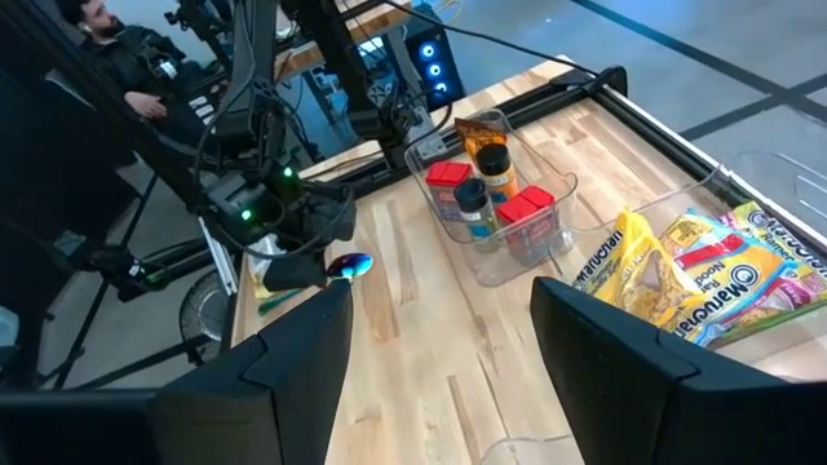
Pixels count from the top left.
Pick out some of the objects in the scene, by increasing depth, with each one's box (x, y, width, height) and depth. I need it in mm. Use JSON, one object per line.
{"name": "yellow snack bag", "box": [660, 213, 150, 132], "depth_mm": 388}
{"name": "clear plastic bin", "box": [548, 151, 279, 229], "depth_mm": 397}
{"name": "yellow snack bag", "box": [572, 209, 128, 118], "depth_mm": 403}
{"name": "red lidded container", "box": [496, 186, 64, 80], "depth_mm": 523}
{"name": "clear plastic bin", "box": [404, 110, 174, 177], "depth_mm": 525}
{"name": "spice bottle", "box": [454, 178, 45, 75], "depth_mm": 551}
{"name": "spice bottle", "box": [477, 143, 42, 64], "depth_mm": 563}
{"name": "red lidded container", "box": [425, 161, 48, 60], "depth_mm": 624}
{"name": "black computer tower", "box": [406, 3, 59, 108], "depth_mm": 2337}

